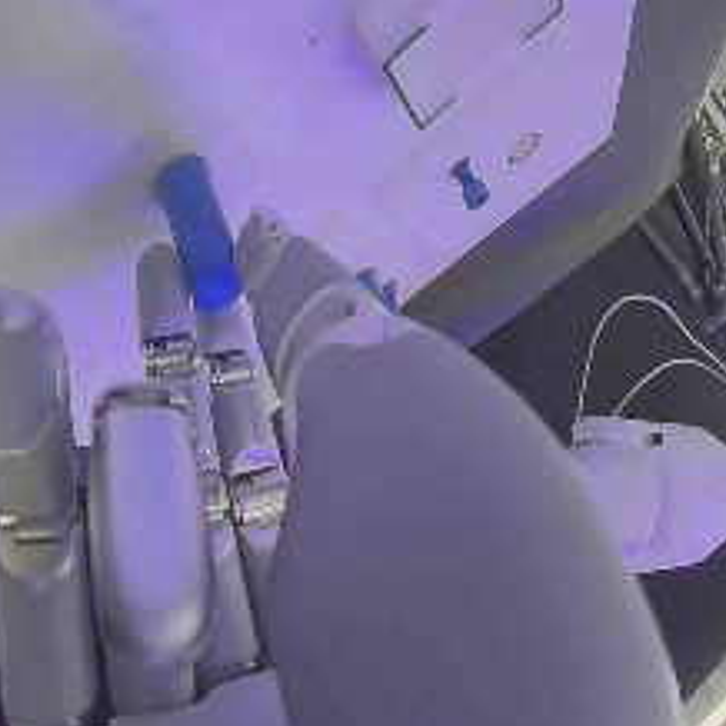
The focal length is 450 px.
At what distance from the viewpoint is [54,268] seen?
0.141 meters

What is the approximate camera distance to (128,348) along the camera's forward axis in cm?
20.9

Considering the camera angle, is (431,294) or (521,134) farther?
(431,294)

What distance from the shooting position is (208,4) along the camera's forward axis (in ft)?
0.340

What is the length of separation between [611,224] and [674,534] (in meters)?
0.381

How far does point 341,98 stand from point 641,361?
71.9 cm

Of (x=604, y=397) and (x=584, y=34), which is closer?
(x=584, y=34)

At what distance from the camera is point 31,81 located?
88mm

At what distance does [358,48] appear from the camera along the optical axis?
0.469 feet

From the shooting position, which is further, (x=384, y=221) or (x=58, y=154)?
(x=384, y=221)

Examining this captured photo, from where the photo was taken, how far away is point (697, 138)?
1.854 ft

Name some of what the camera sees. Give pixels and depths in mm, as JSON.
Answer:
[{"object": "small blue peg", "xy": [194, 228], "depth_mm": 127}]

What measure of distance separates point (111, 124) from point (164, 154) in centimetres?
2.3

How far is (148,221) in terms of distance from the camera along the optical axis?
6.06 inches

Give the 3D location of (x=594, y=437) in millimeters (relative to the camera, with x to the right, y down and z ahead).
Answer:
(209, 52, 374)

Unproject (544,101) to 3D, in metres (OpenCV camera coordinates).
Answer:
(0.101, -0.117, 0.224)

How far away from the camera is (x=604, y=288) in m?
0.708

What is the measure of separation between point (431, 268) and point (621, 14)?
0.647ft
